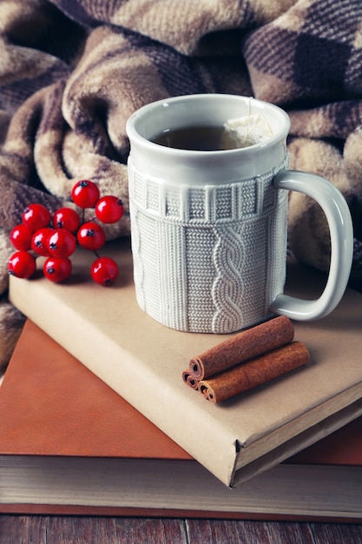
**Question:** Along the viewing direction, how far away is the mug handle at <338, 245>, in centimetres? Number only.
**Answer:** 54.5

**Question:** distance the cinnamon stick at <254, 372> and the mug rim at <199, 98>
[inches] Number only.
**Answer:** 6.2

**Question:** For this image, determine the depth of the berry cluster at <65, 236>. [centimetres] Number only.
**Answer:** 62.9

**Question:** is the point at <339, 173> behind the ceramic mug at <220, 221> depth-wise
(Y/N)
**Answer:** Y

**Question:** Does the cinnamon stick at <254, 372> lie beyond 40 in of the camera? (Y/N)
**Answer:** N

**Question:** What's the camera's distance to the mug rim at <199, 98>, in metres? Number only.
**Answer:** 0.595

